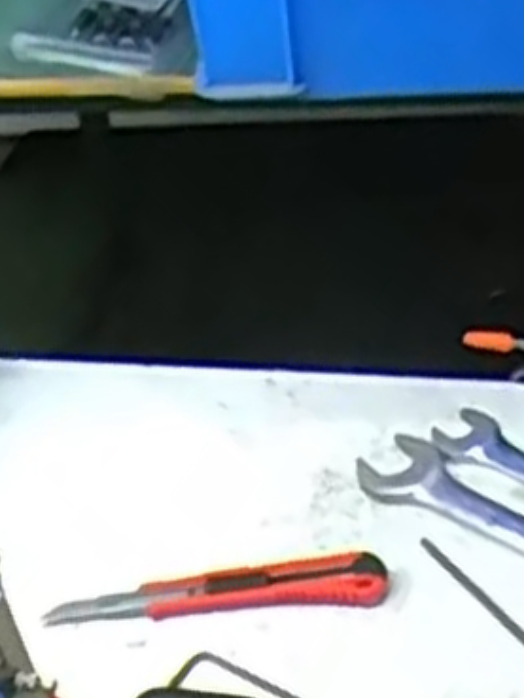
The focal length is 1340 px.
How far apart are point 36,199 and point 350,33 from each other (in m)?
1.308

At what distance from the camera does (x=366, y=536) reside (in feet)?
2.076

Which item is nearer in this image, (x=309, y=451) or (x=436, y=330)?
(x=309, y=451)

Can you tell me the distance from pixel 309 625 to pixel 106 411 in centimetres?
18.2

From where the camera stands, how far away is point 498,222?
104.7 cm

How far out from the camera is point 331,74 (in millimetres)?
655

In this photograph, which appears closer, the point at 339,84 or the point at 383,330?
the point at 339,84

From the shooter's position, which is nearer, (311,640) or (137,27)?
(311,640)

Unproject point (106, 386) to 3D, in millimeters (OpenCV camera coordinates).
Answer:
(-84, 21, 734)

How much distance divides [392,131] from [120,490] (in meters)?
0.484

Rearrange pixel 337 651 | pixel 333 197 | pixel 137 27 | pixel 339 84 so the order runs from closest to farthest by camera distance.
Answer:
pixel 337 651 → pixel 339 84 → pixel 137 27 → pixel 333 197

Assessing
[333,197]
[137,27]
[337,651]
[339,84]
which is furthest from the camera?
[333,197]

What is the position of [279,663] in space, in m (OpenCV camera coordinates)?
(0.008, 0.138, 0.589)

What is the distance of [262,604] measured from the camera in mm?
611

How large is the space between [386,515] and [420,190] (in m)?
0.503

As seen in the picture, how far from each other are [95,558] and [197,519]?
2.09 inches

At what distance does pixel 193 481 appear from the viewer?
0.682 metres

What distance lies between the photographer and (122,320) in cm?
176.4

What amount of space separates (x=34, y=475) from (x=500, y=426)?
240 millimetres

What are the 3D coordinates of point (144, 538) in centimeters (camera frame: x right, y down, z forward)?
(-5.7, 9.3, 66.3)

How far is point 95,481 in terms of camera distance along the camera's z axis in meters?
0.690

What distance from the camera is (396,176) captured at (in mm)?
1099

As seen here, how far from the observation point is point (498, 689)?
56.3cm
